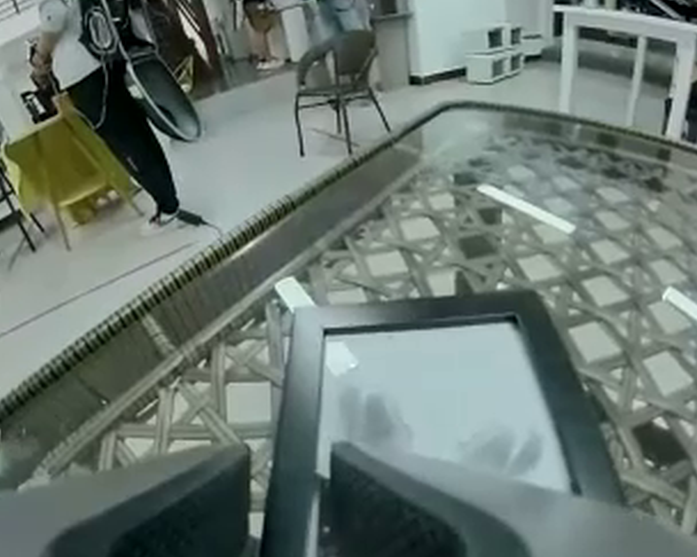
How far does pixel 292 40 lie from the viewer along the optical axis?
12.696 feet

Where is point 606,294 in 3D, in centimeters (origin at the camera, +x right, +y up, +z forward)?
(14.6, -0.9, 17.8)

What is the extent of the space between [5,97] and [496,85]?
443.1 centimetres

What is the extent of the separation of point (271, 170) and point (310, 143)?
44.9 cm

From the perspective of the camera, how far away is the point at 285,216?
258mm

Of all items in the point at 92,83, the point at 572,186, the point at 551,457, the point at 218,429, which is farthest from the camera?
the point at 92,83

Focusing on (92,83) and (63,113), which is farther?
(63,113)

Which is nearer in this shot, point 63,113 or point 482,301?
point 482,301

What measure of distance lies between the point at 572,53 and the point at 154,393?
1.803m

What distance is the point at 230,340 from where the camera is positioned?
18.1cm

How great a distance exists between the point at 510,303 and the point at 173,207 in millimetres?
1683

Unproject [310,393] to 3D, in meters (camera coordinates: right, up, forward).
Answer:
(-0.014, -0.045, 0.131)

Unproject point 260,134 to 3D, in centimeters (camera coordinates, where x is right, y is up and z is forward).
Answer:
(-69.2, 118.3, 261.4)

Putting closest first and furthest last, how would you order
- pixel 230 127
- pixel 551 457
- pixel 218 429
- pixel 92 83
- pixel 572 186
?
pixel 551 457 → pixel 218 429 → pixel 572 186 → pixel 92 83 → pixel 230 127

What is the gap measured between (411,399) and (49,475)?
0.176 m

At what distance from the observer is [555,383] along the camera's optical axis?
0.120m

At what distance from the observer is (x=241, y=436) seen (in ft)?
0.450

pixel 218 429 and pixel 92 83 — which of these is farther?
pixel 92 83

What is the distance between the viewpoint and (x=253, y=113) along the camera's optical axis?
3204 mm

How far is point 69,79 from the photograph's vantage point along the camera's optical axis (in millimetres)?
978

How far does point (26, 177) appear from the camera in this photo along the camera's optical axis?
1.293 metres

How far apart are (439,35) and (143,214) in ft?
10.279

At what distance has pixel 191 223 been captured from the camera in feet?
5.271
